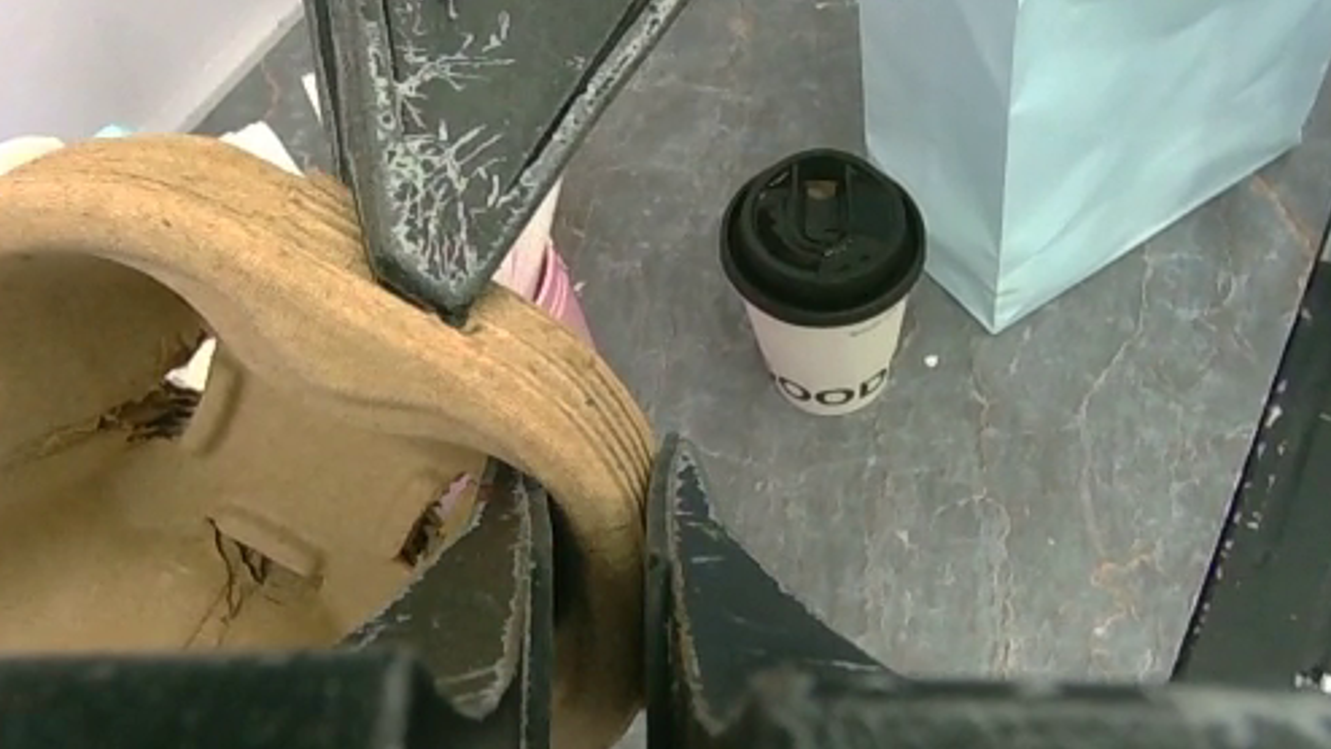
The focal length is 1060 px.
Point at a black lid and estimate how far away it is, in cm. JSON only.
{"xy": [817, 233], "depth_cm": 45.8}
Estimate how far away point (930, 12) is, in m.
0.44
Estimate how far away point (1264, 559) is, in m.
0.46
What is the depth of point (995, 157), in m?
0.45
